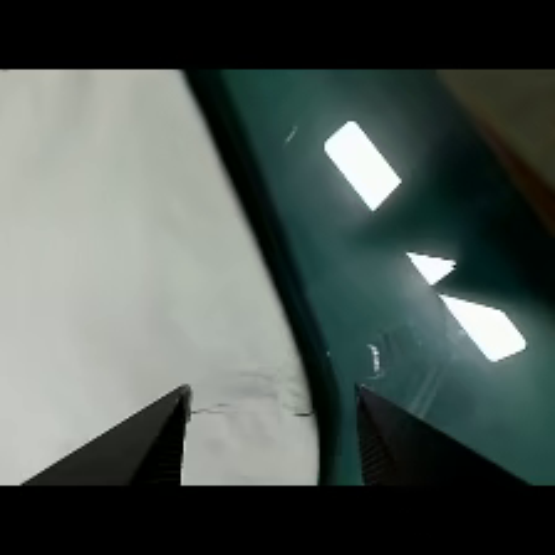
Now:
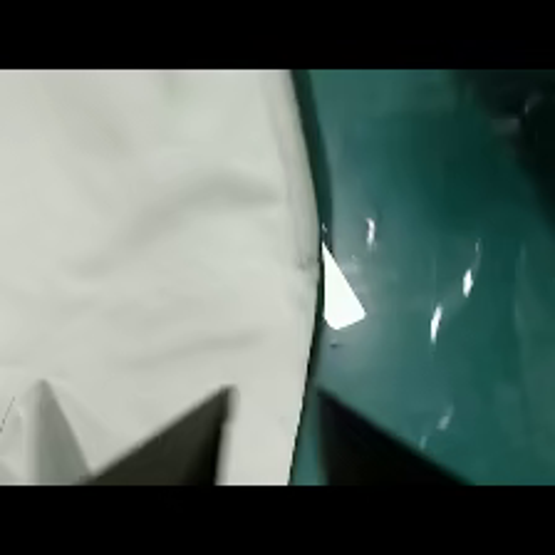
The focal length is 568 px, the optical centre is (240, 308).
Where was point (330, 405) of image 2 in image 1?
on the gripper
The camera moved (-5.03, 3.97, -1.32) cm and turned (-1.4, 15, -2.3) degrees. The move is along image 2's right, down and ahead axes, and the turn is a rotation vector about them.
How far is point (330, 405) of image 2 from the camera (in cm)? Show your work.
Same point in image 1: it moves with the camera, so can't triangulate
Depth by eye ≈ 17.5 cm
